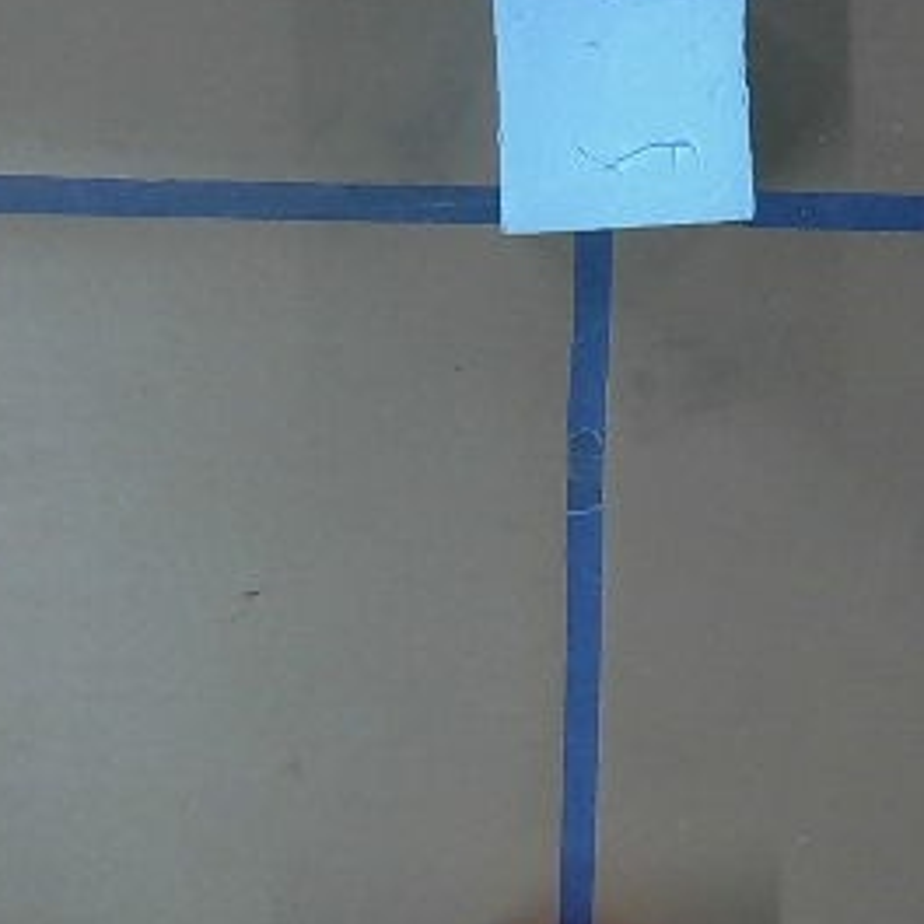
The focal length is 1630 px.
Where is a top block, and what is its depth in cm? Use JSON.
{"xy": [617, 54], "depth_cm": 37.5}
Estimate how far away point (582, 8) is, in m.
0.373
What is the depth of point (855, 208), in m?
0.443
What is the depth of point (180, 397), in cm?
44.6
